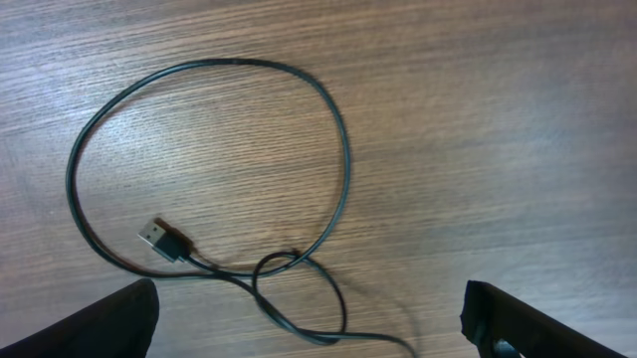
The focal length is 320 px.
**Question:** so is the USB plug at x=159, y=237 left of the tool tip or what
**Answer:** Yes

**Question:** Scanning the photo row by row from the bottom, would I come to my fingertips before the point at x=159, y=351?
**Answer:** No

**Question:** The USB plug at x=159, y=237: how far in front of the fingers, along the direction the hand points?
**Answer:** ~10.2 centimetres

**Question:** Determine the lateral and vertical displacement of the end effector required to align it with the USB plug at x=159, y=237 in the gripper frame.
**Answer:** 10.2 centimetres left and 5.1 centimetres down

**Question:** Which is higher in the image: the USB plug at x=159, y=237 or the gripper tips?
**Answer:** The USB plug at x=159, y=237

